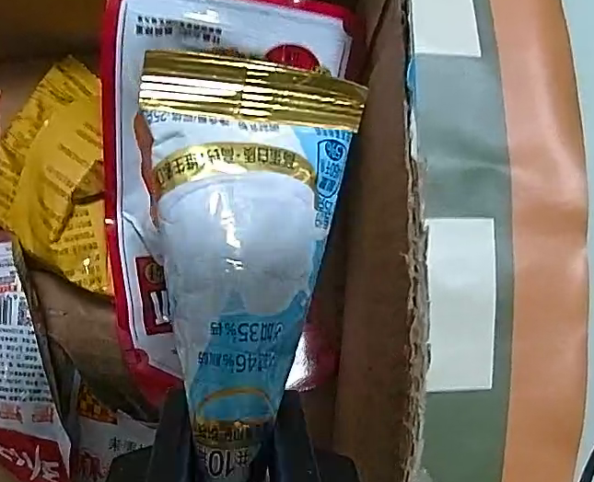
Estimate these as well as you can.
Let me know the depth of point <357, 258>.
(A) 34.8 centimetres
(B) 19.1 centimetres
B
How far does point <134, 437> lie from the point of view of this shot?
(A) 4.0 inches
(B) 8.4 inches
B
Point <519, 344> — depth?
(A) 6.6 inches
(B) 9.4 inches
B
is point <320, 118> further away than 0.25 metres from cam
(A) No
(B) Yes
A
